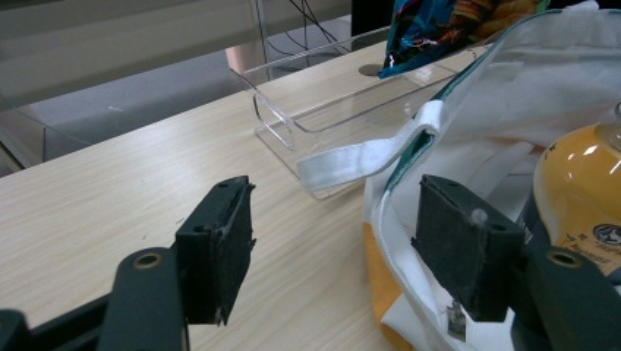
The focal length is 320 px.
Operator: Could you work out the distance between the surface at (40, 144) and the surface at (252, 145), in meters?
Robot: About 1.639 m apart.
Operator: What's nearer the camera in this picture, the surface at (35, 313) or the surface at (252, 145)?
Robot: The surface at (35, 313) is closer to the camera.
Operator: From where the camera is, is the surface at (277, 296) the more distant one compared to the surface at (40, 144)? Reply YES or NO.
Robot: NO
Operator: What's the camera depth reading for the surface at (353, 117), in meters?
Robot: Approximately 0.273 m.
